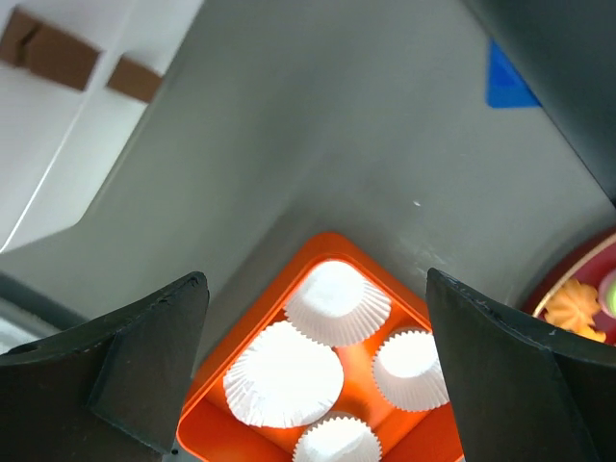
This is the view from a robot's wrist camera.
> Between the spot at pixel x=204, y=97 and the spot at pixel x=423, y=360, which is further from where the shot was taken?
spot at pixel x=423, y=360
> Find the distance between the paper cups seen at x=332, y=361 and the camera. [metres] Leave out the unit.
0.297
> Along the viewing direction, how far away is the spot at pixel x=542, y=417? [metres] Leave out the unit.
0.071
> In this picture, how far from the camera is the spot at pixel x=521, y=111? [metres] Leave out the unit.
0.272
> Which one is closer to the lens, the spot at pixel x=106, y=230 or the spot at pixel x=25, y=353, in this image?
spot at pixel x=25, y=353
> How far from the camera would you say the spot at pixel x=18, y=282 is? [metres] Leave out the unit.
0.296
